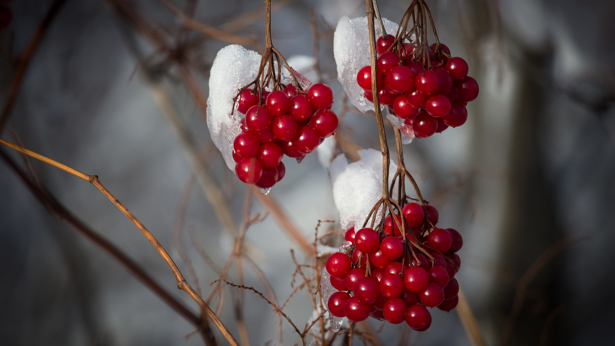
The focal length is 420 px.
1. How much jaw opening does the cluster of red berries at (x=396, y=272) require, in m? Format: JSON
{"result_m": 0.048}
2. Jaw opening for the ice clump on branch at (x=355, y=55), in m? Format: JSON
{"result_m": 0.025}
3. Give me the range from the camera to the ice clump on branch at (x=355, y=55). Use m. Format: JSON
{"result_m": 0.163}
